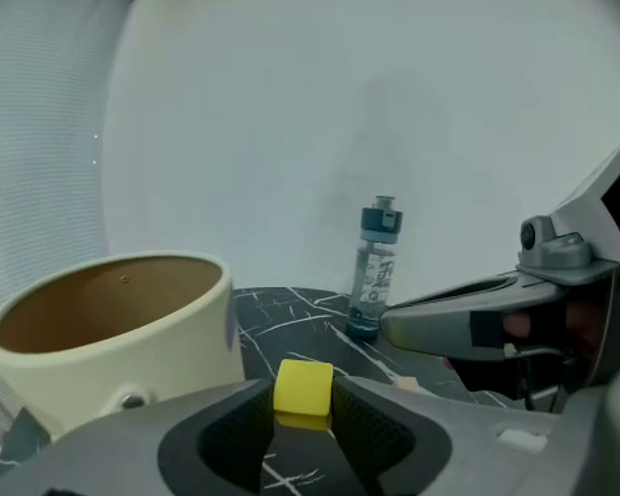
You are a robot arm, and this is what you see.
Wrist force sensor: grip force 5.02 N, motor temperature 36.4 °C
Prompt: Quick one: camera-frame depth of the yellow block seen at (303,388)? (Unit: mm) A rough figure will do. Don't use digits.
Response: One hundred one millimetres.

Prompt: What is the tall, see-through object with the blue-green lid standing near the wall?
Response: A water bottle

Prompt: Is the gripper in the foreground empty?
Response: No, it's holding something.

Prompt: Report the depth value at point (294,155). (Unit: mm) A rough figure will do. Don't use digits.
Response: Six hundred thirty-one millimetres.

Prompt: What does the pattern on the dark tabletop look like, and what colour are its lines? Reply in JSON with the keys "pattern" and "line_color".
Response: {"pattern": "marble-like veins", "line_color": "white"}

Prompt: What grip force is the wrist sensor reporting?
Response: 5.02 N

